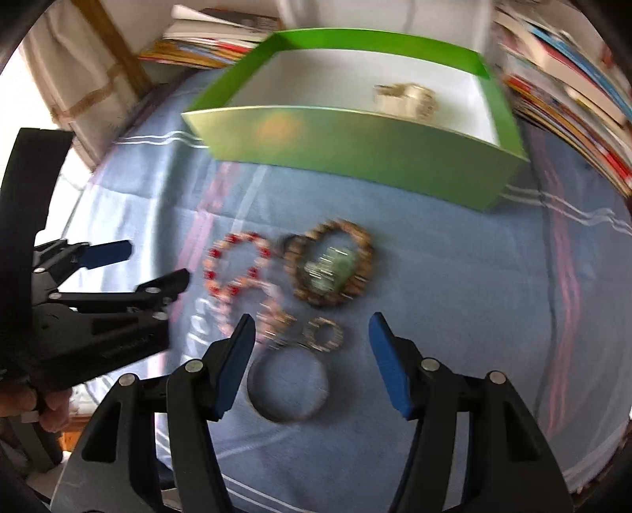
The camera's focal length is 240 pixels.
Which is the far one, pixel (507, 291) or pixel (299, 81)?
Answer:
pixel (299, 81)
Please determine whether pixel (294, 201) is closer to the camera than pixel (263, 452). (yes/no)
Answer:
no
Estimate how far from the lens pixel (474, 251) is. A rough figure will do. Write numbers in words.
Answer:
six inches
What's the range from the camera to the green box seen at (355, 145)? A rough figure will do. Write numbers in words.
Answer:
six inches
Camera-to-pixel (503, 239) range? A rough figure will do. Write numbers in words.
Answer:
six inches
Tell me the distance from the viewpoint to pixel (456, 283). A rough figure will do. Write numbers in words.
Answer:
six inches
